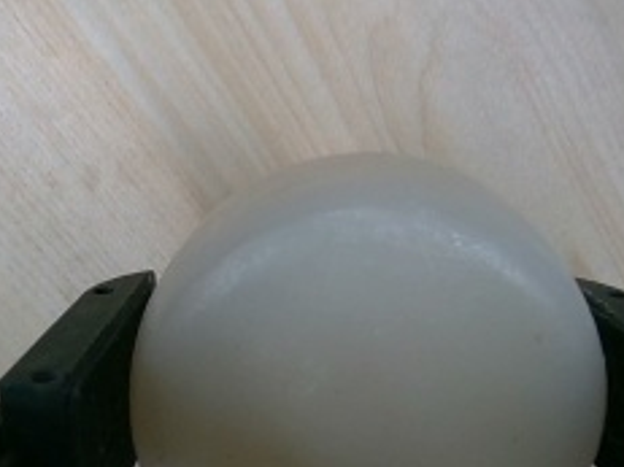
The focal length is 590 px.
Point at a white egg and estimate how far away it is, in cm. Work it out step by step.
Position in the image: (368, 368)
Edge pixels: (133, 376), (603, 376)
Apparent size = 603 - 133 = 470 px
True size: about 6.2 cm
Depth = focal length * true size / apparent size = 590 * 6.2 / 470 = 7.8 cm
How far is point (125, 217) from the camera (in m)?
0.14
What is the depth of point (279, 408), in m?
0.07
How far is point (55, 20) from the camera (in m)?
0.13
